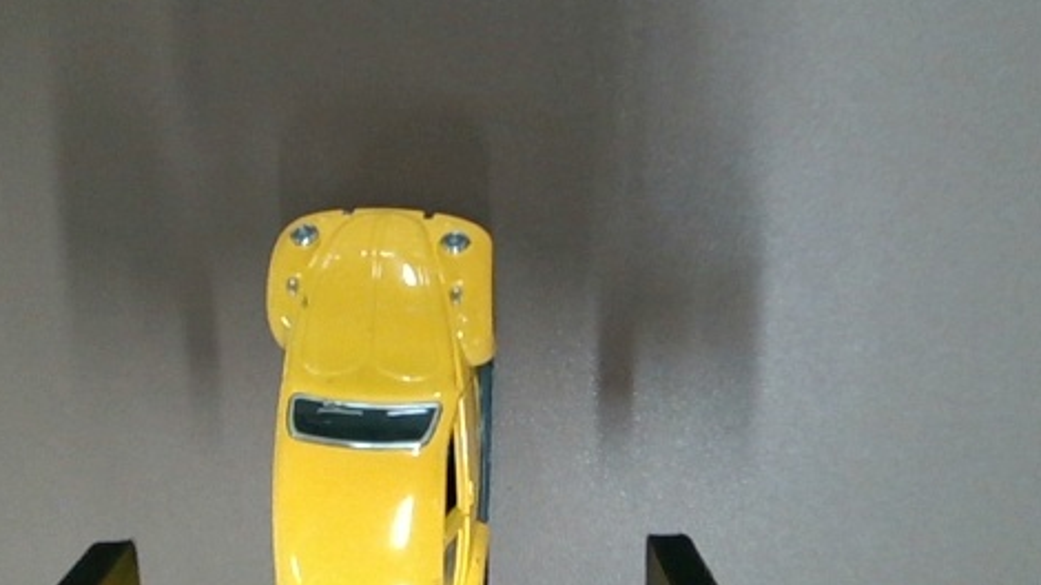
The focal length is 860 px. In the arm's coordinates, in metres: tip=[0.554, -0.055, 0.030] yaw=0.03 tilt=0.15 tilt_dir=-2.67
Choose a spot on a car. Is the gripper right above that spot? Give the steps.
Car: at (377, 435)
Spot straight below the gripper: (396, 548)
Offset right in the image ≈ 0.001 m
Offset up in the image ≈ 0.030 m
Image right, in the arm's axes = (cos(yaw), sin(yaw)) = (cos(0.03), sin(0.03)) = (1.000, 0.030)
Image up, in the arm's axes = (-sin(yaw), cos(yaw)) = (-0.030, 1.000)
Move = offset right × image right + offset up × image up = 0.001 × (1.000, 0.030) + 0.030 × (-0.030, 1.000) = (0.000, 0.030) m
New position = tip + move = (0.554, -0.055) + (0.000, 0.030) = (0.554, -0.025) m
Length of the move = √(0.000² + 0.030²) = 0.030 m
Lined up (within 0.02 m)? 0.030 ≥ 0.02, so no
